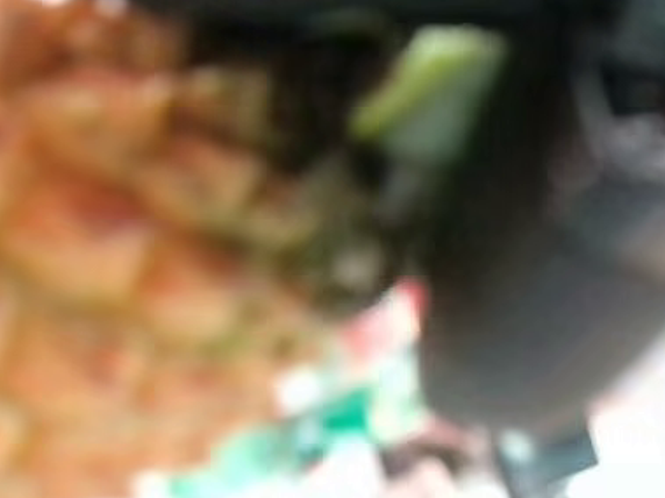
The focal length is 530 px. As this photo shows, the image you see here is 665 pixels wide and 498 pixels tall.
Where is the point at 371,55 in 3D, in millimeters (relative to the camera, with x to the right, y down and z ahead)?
(5, -27, 73)

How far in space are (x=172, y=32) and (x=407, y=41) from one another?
0.033 meters

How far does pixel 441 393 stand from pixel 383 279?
21 millimetres

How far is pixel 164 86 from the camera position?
73mm

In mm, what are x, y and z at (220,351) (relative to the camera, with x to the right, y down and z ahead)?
(-17, 15, 85)

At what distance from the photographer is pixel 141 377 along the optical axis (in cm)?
8.2

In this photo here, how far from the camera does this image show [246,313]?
0.082 meters

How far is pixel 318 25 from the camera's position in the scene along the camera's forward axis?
0.068m

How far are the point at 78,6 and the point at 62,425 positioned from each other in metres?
0.060

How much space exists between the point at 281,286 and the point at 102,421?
32 millimetres

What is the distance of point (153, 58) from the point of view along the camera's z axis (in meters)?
0.076

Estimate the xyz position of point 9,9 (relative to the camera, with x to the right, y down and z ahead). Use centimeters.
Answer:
(-4.5, -3.4, 7.9)

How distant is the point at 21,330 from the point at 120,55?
39mm

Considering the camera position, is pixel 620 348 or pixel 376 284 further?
pixel 376 284

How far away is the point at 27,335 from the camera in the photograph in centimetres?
7.7

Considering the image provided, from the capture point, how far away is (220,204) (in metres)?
0.074

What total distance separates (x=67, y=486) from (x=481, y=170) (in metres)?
0.079

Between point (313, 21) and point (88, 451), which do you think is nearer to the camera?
point (313, 21)

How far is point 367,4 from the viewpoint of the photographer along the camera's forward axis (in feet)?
0.197

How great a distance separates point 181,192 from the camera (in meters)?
0.073
